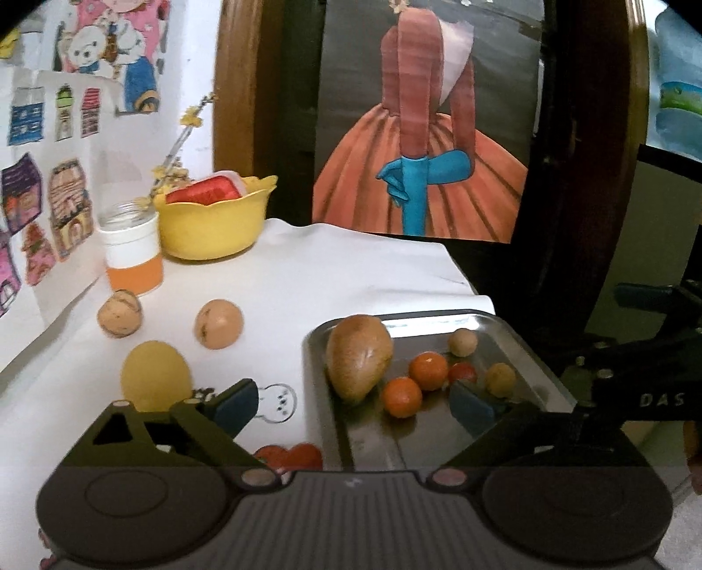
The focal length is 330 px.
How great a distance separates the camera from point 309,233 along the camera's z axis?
559 mm

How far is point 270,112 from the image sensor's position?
0.609 m

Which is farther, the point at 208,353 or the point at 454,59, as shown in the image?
the point at 454,59

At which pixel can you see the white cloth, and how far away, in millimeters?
[316,267], 446 millimeters

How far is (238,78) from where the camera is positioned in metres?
0.448

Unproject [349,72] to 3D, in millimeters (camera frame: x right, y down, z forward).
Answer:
(-11, -551, 630)

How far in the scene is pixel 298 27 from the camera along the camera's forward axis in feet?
1.816

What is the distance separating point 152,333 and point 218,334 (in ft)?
0.292

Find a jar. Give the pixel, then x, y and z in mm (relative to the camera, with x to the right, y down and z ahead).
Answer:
[131, 254], at (-261, -59, 313)

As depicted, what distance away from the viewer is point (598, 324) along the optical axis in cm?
66.4

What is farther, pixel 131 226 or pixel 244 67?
pixel 244 67

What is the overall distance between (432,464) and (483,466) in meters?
0.151

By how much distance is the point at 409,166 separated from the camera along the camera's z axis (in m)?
0.768

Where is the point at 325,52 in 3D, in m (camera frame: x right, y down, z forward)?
(-0.069, -0.595, 0.598)

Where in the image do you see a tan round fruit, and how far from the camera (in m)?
(219, 323), 0.272 m

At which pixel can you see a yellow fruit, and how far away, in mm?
(156, 376), 183 mm

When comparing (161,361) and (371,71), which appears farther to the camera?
(371,71)

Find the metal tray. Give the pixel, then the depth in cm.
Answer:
(373, 443), 20.8 cm

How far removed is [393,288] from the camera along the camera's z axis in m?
0.411

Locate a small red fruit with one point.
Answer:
[461, 373]

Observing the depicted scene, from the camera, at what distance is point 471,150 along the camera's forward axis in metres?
0.754

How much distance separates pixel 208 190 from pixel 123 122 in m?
0.172

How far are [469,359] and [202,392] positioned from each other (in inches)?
9.25
